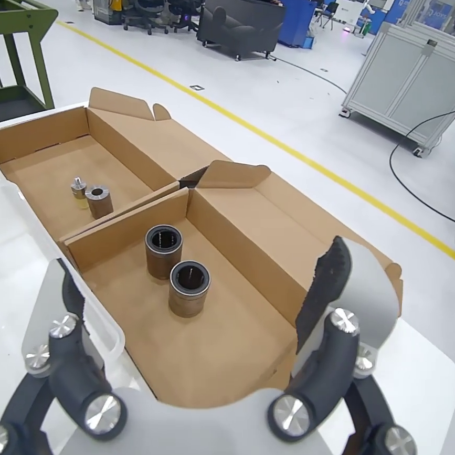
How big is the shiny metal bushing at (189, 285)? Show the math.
Actual span ≈ 7.9 cm
Endpoints: (188, 316), (191, 260)
Span in the image = √((191 - 188)² + (316 - 260)²) = 56 px
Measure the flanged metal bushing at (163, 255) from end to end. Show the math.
Actual span ≈ 8.2 cm
Endpoints: (163, 224), (163, 278)
Span in the image = 278 - 224 = 54 px
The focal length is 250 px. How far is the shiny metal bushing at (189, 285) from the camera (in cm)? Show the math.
Distance = focal length · actual span / span in the image = 250 · 7.9 / 56 = 35.3 cm
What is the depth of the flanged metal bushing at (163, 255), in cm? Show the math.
Distance = focal length · actual span / span in the image = 250 · 8.2 / 54 = 38.0 cm
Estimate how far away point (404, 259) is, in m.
1.419
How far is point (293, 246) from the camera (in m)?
0.421
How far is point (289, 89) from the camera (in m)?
2.911
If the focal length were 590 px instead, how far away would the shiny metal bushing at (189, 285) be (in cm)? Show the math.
Distance = focal length · actual span / span in the image = 590 · 7.9 / 56 = 83.2 cm
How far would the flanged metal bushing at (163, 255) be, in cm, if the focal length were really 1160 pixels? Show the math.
Distance = focal length · actual span / span in the image = 1160 · 8.2 / 54 = 176.1 cm
